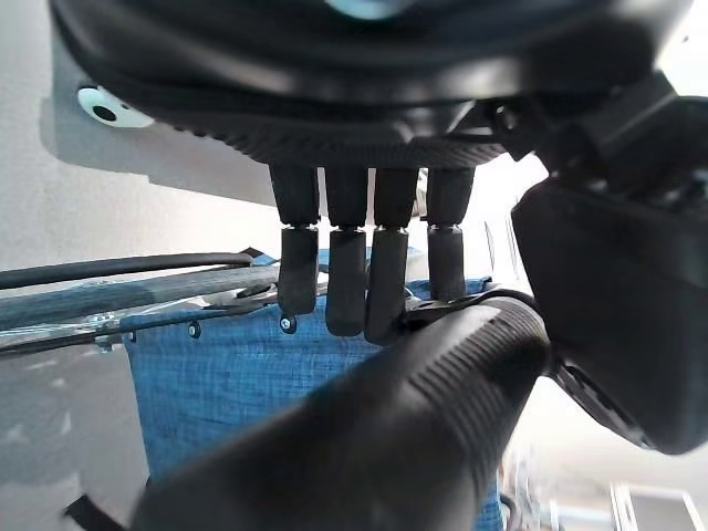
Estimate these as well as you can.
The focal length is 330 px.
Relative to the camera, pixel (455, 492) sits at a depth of 5 centimetres.
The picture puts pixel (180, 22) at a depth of 4 centimetres.
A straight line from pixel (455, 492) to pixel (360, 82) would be 6 centimetres long.
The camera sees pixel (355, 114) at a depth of 6 centimetres.
